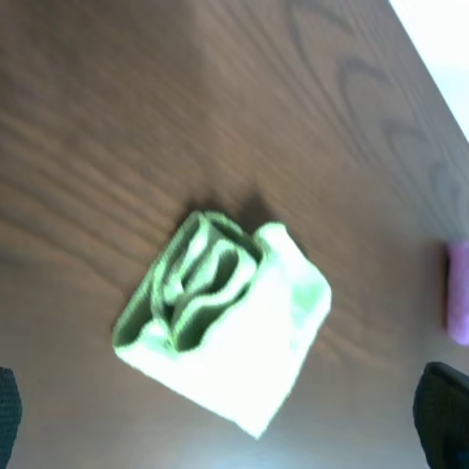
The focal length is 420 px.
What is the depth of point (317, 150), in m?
0.369
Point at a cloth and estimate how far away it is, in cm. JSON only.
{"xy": [227, 310], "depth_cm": 24.5}
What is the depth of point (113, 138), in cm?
24.0
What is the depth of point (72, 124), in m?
0.223
